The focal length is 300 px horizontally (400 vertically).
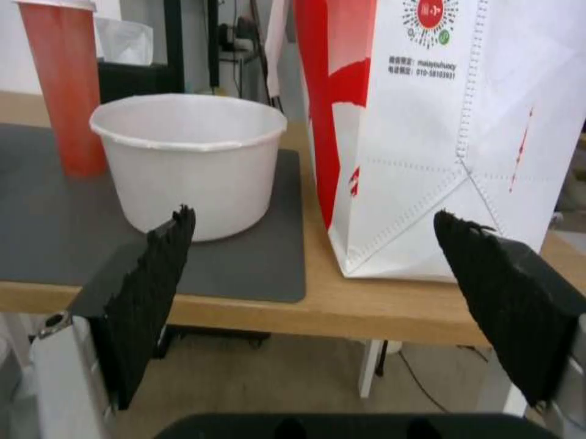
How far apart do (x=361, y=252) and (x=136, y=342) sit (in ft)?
0.810

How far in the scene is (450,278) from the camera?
30.4 centimetres

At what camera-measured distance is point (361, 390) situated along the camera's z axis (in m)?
1.139

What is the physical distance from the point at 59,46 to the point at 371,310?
1.488 feet

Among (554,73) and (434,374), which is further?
(434,374)

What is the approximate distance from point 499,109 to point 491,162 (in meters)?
0.035

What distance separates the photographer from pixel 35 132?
0.585 meters

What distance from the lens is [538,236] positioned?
289 millimetres

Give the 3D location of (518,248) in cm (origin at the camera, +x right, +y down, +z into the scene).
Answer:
(7.0, 0.7, 9.2)

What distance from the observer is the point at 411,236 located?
0.293 meters

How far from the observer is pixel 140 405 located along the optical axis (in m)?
1.002

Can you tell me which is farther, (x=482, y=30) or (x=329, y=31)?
(x=329, y=31)

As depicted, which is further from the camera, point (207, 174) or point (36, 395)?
point (207, 174)

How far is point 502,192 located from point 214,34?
1.439m

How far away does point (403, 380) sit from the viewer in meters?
1.205

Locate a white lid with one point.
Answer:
(61,3)

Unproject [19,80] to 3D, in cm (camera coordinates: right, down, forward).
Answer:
(-77.6, -29.4, 83.6)

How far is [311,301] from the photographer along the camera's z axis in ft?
0.962
